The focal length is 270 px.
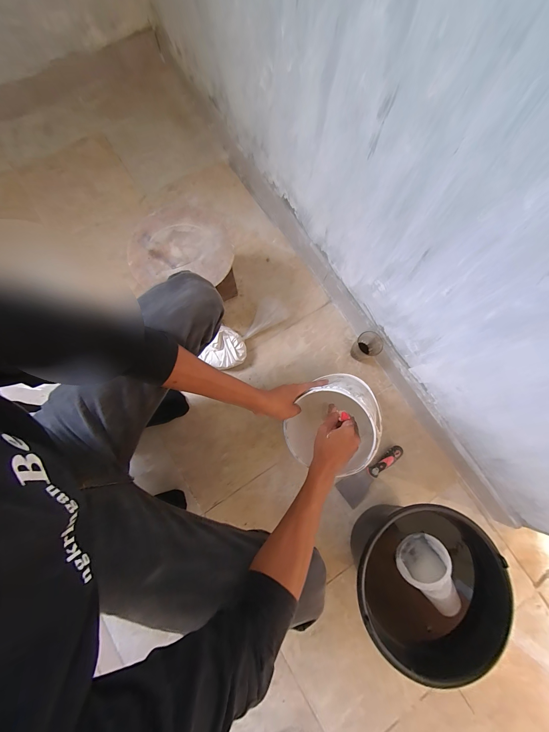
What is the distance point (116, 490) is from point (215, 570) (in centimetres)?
20.2

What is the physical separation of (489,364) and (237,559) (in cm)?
53.3

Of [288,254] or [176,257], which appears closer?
[176,257]

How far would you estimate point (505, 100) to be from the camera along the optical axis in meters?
0.286

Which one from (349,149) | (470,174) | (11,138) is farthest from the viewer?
(11,138)

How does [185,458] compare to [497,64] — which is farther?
[185,458]

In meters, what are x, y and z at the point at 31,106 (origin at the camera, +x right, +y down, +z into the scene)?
(-0.765, -0.817, 0.846)

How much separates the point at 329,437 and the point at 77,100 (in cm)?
129.8

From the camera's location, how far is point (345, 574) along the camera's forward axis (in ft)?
2.117

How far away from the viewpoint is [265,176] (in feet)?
2.519

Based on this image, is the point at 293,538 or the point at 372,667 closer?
the point at 293,538

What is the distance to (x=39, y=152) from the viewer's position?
0.865 meters

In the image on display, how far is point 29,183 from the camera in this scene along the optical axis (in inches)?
34.09

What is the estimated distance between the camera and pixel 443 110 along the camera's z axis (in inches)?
13.26

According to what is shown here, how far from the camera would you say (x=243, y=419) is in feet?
2.357

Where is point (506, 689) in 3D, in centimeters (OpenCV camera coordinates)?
(51.4, 71.6, 59.4)

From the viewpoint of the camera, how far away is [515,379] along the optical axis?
448mm

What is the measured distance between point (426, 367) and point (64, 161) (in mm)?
1253

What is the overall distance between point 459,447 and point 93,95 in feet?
5.038

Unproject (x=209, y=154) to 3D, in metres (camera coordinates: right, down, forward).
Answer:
(-0.213, -0.694, 0.880)

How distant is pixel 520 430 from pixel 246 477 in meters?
0.583

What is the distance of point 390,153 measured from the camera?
16.62 inches

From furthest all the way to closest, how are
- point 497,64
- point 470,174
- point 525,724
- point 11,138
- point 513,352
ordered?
point 11,138 > point 525,724 > point 513,352 > point 470,174 > point 497,64
